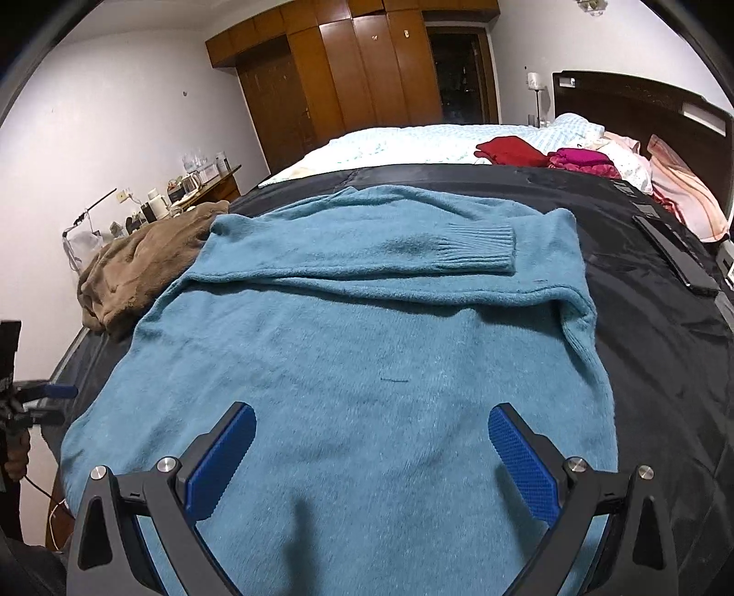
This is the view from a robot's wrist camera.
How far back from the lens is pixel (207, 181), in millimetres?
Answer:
about 2126 millimetres
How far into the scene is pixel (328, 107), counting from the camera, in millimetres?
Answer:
about 2557 millimetres
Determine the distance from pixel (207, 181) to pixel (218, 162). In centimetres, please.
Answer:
about 44.3 centimetres
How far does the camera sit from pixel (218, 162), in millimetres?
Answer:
about 2359 millimetres
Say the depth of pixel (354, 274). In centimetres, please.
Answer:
about 23.9 centimetres
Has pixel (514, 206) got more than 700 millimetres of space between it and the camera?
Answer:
nope
